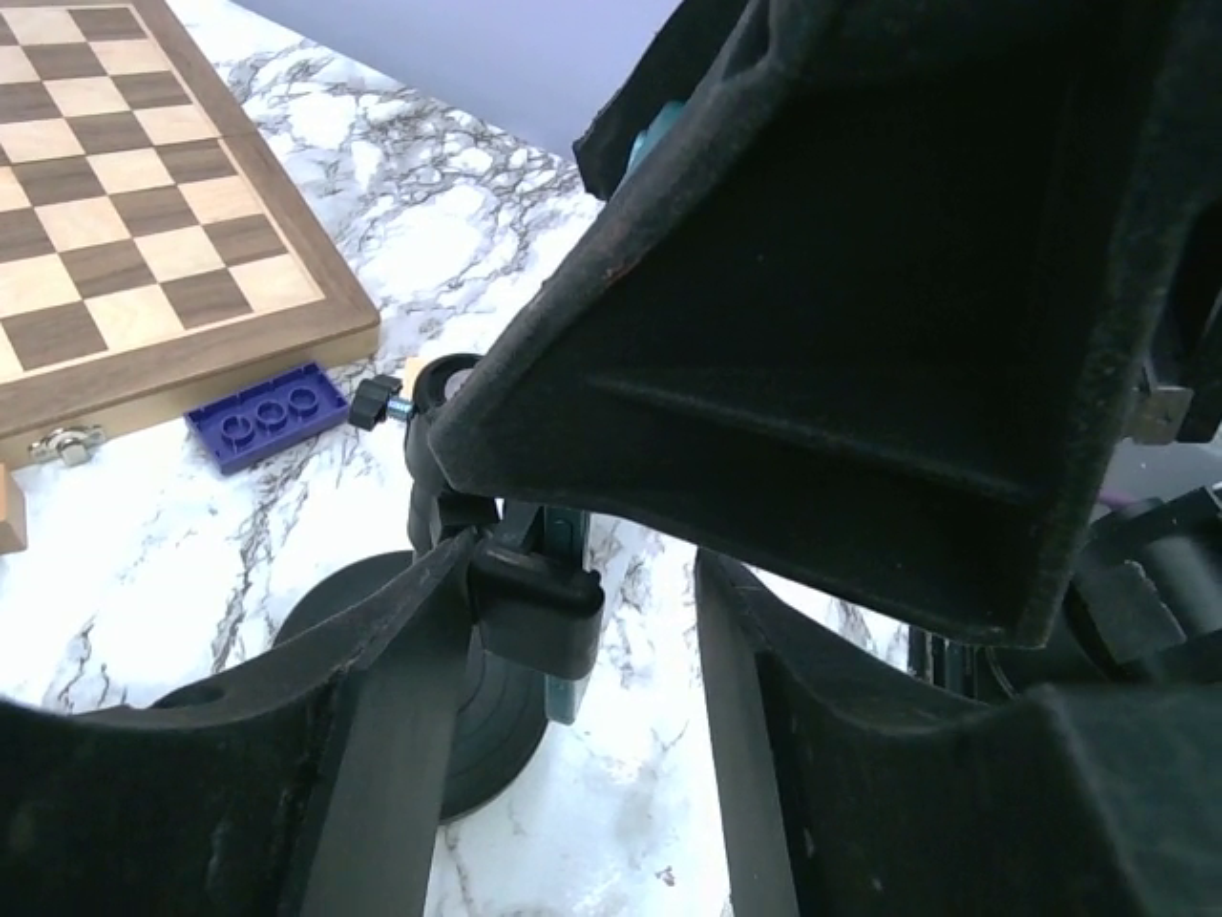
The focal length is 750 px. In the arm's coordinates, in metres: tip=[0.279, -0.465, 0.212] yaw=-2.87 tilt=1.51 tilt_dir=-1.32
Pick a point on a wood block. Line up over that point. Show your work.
Wood block: at (14, 543)
Spot straight below the gripper: (456, 783)
Offset right in the image ≈ -0.178 m
Offset up in the image ≈ 0.069 m
Image right, in the arm's axes = (cos(yaw), sin(yaw)) = (cos(-2.87), sin(-2.87)) = (-0.963, -0.268)
Image up, in the arm's axes = (-sin(yaw), cos(yaw)) = (0.268, -0.963)
Move = offset right × image right + offset up × image up = -0.178 × (-0.963, -0.268) + 0.069 × (0.268, -0.963) = (0.190, -0.019) m
Goal = tip + move = (0.279, -0.465) + (0.190, -0.019) = (0.469, -0.484) m
Length of the move = √(0.190² + (-0.019)²) = 0.191 m
Lined up before moving (within 0.02 m)? 0.191 ≥ 0.02, so no
